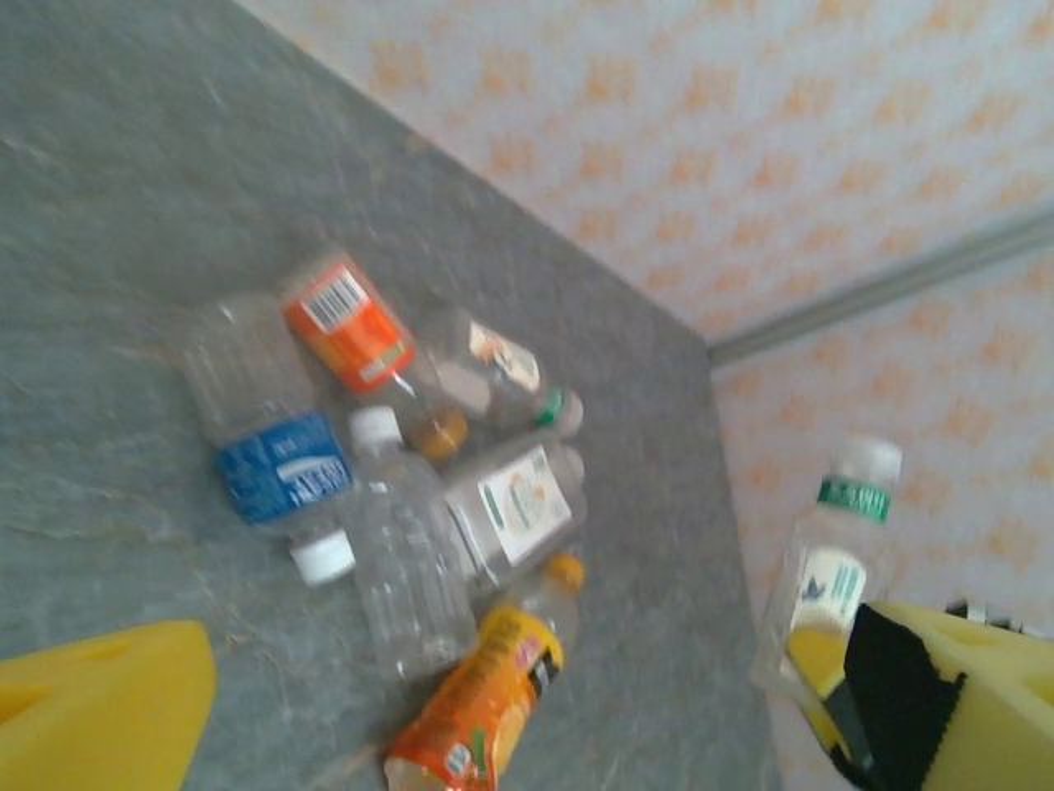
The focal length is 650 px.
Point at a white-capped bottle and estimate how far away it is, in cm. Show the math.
Pixel: (491, 378)
Edges: (475, 417), (520, 344)
Apparent size = sqrt((520 - 475)**2 + (417 - 344)**2) = 86 px
Physical size ~ 6.9 cm
Depth = focal length * physical size / apparent size = 650 * 6.9 / 86 = 52.2 cm
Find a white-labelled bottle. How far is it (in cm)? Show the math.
Pixel: (835, 567)
Edges: (792, 698), (882, 441)
Apparent size = sqrt((882 - 792)**2 + (698 - 441)**2) = 272 px
Physical size ~ 16.1 cm
Depth = focal length * physical size / apparent size = 650 * 16.1 / 272 = 38.5 cm
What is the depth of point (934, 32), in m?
0.55
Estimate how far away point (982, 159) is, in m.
0.67
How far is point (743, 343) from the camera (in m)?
0.96
